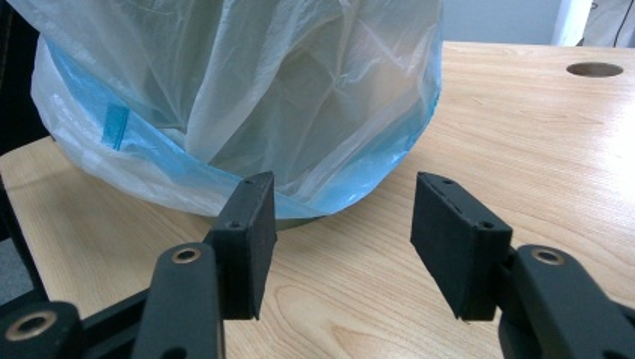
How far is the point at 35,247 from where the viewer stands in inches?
10.26

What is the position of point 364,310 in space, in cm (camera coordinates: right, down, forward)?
(2.5, 7.0, 17.2)

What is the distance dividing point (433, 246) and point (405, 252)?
11.2 centimetres

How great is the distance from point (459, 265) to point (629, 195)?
211 millimetres

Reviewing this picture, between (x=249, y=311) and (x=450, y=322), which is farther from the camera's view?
(x=450, y=322)

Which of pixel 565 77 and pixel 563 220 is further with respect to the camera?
pixel 565 77

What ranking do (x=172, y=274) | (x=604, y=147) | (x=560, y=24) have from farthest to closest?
1. (x=560, y=24)
2. (x=604, y=147)
3. (x=172, y=274)

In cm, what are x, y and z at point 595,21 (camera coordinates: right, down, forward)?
(200.1, -113.2, 232.8)

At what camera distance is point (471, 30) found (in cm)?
166.9

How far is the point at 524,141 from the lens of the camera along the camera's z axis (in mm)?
274

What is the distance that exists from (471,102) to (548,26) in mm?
1545

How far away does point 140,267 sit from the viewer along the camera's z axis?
8.82 inches

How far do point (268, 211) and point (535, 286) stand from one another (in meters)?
0.069

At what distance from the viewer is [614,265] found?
170mm

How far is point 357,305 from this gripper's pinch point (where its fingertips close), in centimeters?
8.9

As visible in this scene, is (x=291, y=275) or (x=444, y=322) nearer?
(x=444, y=322)

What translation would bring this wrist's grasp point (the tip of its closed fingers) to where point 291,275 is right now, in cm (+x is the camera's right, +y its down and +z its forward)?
(-2.4, 5.3, 8.6)

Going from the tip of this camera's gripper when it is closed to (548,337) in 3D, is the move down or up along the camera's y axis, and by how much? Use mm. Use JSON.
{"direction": "down", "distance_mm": 19}

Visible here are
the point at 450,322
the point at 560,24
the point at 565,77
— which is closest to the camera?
the point at 450,322

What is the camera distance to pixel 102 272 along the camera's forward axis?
22.5 cm

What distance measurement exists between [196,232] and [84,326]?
7.47 inches

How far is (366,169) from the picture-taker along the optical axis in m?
0.207

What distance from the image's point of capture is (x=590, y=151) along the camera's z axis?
0.818ft

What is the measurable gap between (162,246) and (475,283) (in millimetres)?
222

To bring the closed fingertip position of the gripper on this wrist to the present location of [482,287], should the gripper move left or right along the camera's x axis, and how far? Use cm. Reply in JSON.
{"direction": "right", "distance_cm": 3.0}

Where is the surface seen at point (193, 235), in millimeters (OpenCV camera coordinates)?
(-91, 42, 242)

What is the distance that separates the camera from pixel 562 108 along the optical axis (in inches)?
12.11
